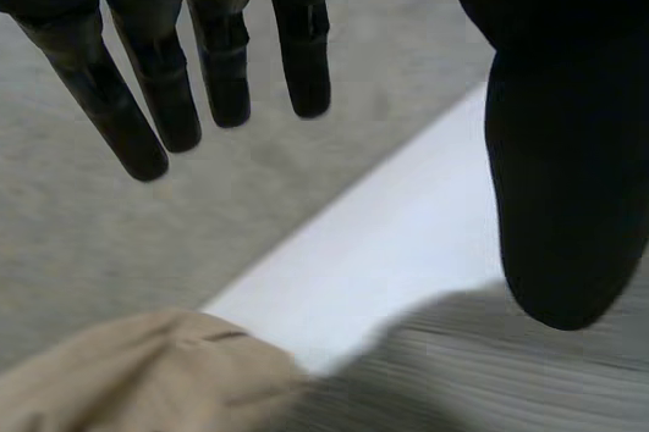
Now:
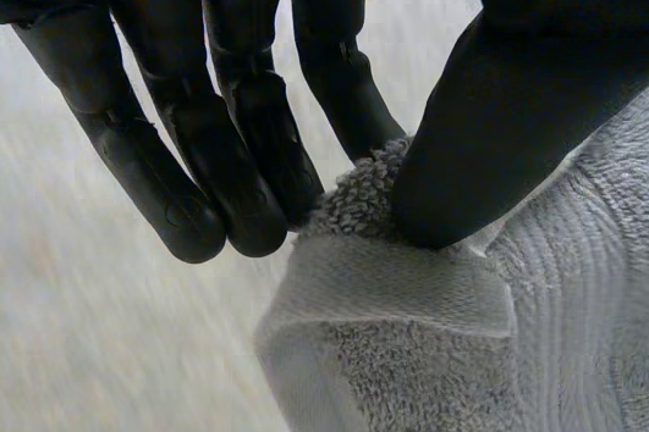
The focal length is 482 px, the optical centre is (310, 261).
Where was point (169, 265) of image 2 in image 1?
[40, 56]
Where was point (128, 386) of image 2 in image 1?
[22, 212]
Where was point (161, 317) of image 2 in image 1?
[46, 125]
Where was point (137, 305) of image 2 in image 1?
[9, 110]
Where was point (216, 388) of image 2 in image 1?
[136, 209]
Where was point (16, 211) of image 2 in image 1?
out of view
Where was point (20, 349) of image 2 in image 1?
out of view
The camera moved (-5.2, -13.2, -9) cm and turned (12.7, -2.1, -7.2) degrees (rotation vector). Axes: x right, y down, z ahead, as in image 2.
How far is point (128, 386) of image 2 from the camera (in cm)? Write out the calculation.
In image 1: (22, 212)
Lens distortion: small
Without the rotation = (22, 212) rotated by (-12.7, 2.1, 7.2) degrees = (49, 285)
Disparity in y = 285 - 386 = -101 px
Pixels from centre = 285 - 261 = 24 px
Depth = (focal length × move down - pixels from centre × move ahead) / disparity = (482 × (-13.2) - 24 × (-9)) / (-101) = (-6362.4 - (-216)) / (-101) = -6146.4 / (-101) = 60.9 cm
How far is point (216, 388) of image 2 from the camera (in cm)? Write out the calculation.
In image 1: (136, 209)
Lens distortion: small
Without the rotation = (136, 209) rotated by (-12.7, 2.1, 7.2) degrees = (157, 296)
Disparity in y = 296 - 388 = -92 px
Pixels from centre = 296 - 261 = 35 px
Depth = (focal length × move down - pixels from centre × move ahead) / disparity = (482 × (-13.2) - 35 × (-9)) / (-92) = (-6362.4 - (-315)) / (-92) = -6047.4 / (-92) = 65.7 cm
